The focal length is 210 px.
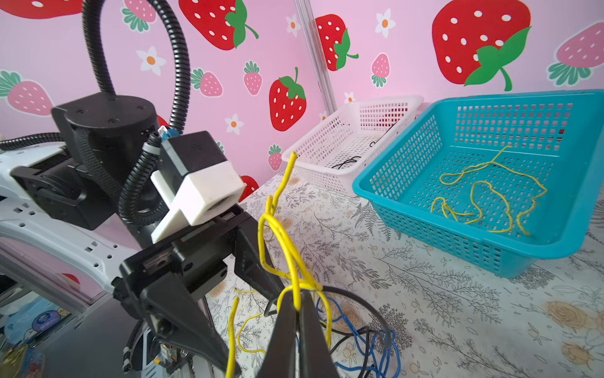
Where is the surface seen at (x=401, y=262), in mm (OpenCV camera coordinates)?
(174, 123, 355)

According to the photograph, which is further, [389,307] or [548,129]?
[548,129]

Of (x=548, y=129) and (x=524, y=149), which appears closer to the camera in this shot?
(x=548, y=129)

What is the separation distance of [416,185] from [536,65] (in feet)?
1.018

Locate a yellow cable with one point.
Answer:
(277, 235)

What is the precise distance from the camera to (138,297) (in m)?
0.149

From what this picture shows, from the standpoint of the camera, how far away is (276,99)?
0.781m

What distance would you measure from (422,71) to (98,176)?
711 mm

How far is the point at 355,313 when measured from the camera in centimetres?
32.2

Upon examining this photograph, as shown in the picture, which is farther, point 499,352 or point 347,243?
point 347,243

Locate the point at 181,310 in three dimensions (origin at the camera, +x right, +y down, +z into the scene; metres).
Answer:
(-0.077, 0.078, 0.138)

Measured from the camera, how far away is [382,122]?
679mm

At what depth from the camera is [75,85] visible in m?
0.488

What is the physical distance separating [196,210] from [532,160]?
581mm

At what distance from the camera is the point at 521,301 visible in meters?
0.261

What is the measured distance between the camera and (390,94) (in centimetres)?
69.4

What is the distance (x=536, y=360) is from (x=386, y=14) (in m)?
0.704

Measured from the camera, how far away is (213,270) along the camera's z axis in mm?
204
